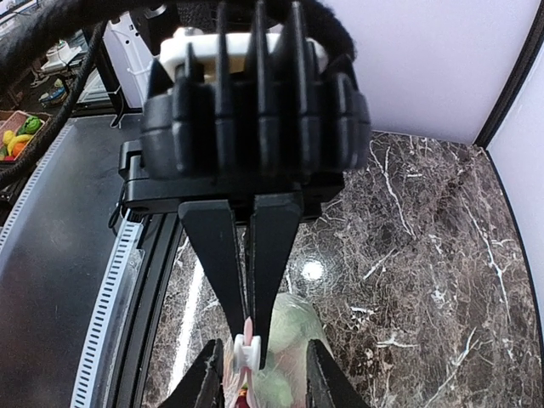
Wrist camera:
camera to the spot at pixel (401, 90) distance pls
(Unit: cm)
59.6

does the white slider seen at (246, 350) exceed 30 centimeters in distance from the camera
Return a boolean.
False

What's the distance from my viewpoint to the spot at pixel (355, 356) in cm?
37.8

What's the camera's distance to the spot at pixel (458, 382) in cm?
33.2

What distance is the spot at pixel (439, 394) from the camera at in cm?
32.6

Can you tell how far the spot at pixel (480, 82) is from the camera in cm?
52.7

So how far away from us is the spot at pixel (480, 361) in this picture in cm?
34.4

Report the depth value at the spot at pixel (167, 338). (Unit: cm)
40.2

